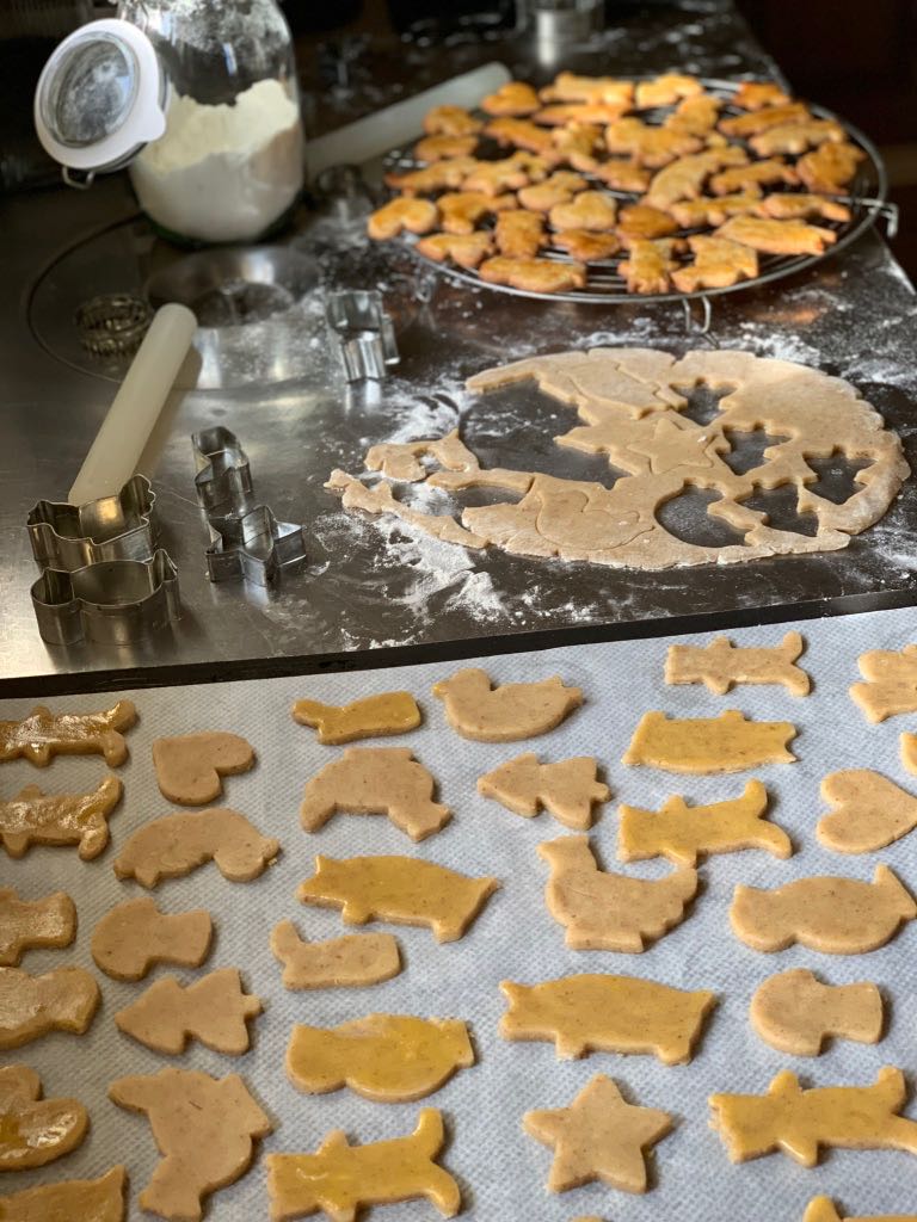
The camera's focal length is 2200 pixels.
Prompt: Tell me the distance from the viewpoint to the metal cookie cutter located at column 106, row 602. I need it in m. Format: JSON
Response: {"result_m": 0.991}

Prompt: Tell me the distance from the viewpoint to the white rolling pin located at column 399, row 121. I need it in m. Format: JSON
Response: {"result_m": 1.388}

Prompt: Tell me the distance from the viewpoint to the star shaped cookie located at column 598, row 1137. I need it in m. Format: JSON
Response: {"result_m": 0.781}

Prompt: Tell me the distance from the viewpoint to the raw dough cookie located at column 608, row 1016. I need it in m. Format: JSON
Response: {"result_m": 0.815}

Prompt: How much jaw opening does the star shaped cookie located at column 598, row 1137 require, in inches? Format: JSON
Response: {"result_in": 1.9}

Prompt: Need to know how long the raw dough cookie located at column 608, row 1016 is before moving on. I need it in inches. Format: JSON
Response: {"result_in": 2.9}

